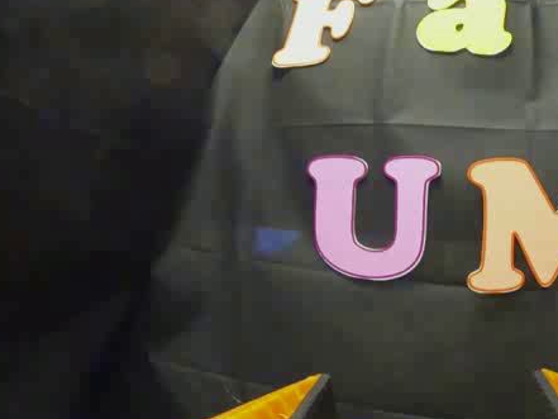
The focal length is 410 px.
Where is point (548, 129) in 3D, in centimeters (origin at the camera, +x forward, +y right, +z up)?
(63.9, 51.8, 18.0)

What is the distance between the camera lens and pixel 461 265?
27.43 inches

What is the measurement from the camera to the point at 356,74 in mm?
871

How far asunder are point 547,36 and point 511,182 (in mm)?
410

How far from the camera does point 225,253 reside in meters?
0.95

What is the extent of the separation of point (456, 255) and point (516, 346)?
24.3 centimetres

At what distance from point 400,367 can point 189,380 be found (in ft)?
1.74

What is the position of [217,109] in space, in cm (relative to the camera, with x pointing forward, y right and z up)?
(99.3, -17.1, 27.7)

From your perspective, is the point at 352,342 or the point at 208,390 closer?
the point at 352,342

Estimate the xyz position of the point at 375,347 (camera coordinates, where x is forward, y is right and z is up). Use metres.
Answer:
(0.764, 0.177, -0.323)

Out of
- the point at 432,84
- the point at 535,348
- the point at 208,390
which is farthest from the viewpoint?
the point at 208,390

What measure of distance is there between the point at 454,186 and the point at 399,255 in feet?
0.62

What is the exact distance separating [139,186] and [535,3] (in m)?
1.03

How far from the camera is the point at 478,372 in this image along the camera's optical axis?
65.8 cm

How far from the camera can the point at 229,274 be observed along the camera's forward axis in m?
0.94

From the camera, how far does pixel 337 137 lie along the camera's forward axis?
86.7 centimetres

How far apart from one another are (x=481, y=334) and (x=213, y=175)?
72.3 centimetres

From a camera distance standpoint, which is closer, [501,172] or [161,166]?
[501,172]

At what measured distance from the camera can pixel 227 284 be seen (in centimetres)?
93.5

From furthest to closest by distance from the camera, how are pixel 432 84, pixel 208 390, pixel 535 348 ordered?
1. pixel 208 390
2. pixel 432 84
3. pixel 535 348

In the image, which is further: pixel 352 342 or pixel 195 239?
pixel 195 239

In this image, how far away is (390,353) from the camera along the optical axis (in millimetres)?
748

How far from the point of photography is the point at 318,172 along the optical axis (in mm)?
867
